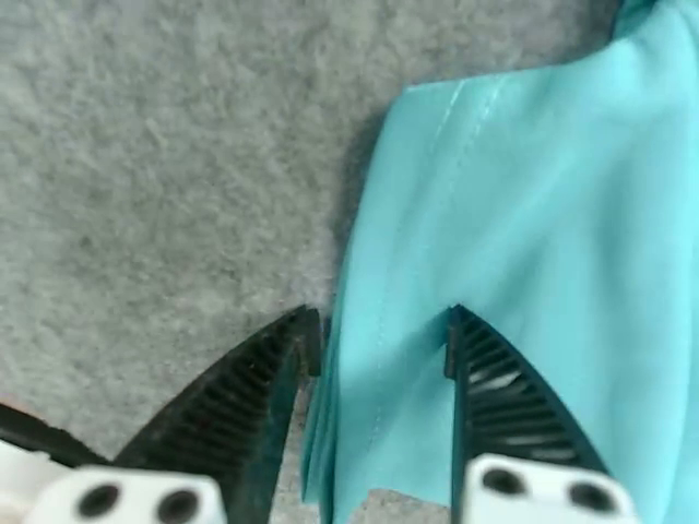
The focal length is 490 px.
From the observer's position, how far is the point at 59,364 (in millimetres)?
126

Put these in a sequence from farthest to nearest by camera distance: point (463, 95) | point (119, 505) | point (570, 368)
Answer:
point (570, 368) > point (463, 95) > point (119, 505)

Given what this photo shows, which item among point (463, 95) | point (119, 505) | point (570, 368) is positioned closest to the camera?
point (119, 505)

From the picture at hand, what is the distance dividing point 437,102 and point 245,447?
0.073m

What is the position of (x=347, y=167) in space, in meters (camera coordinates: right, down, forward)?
(0.001, -0.018, 0.102)

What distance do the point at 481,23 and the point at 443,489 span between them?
0.389ft

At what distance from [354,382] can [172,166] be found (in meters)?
0.063

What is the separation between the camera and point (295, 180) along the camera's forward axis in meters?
0.104

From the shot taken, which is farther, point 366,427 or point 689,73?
point 366,427

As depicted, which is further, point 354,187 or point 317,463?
point 317,463

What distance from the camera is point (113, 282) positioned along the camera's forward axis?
115 millimetres

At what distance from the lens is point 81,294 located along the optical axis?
117mm

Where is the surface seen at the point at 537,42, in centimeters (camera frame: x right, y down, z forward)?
(3.6, -3.9, 9.1)

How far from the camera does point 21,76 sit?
9.5 cm

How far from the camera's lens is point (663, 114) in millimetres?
94

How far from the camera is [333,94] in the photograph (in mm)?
96

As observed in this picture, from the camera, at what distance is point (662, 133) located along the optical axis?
0.096 meters

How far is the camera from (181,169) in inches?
4.05

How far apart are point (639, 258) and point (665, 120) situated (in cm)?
2.9

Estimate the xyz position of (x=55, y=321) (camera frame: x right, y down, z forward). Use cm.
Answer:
(-7.0, 1.6, 12.0)

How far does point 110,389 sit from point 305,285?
61 millimetres

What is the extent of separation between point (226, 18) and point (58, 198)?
53mm
